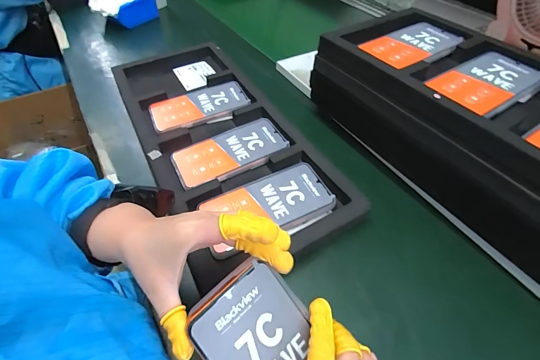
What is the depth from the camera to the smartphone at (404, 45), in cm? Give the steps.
Opposite edges: (358, 48), (463, 38)
Physical size across the line of sight ≈ 15.5 cm
Apparent size = √((463 − 358)² + (48 − 38)²) = 105 px
Focal length ≈ 300 px
Depth = focal length × physical size / apparent size = 300 × 15.5 / 105 = 44.3 cm
